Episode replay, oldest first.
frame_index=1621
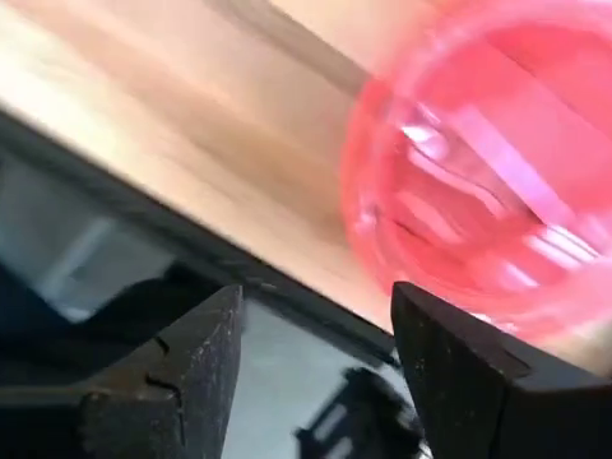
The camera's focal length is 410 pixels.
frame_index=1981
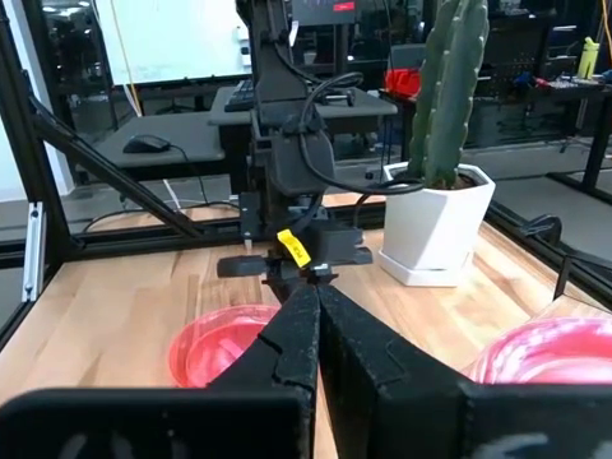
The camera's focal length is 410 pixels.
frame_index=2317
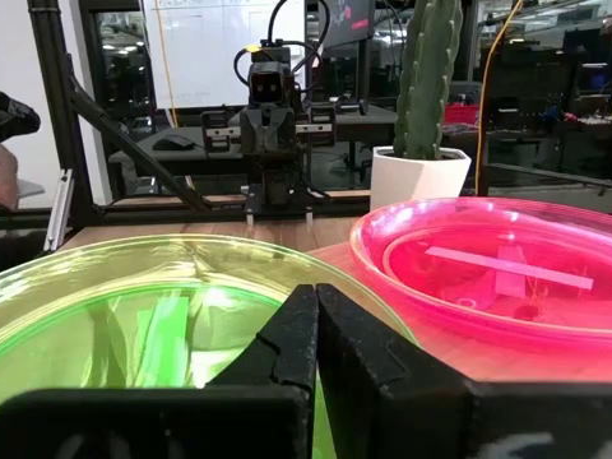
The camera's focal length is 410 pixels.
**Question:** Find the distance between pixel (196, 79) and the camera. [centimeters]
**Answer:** 329.1 centimeters.

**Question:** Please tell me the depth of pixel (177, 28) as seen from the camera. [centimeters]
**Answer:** 316.3 centimeters.

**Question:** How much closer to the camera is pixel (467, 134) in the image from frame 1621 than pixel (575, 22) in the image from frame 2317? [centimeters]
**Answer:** 370.4 centimeters.

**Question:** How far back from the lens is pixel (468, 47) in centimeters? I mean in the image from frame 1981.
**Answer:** 45.9 centimeters.

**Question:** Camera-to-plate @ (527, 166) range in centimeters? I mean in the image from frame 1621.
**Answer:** 18.5 centimeters.

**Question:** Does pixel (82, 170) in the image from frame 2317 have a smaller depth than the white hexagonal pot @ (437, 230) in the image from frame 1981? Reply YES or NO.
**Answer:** NO.

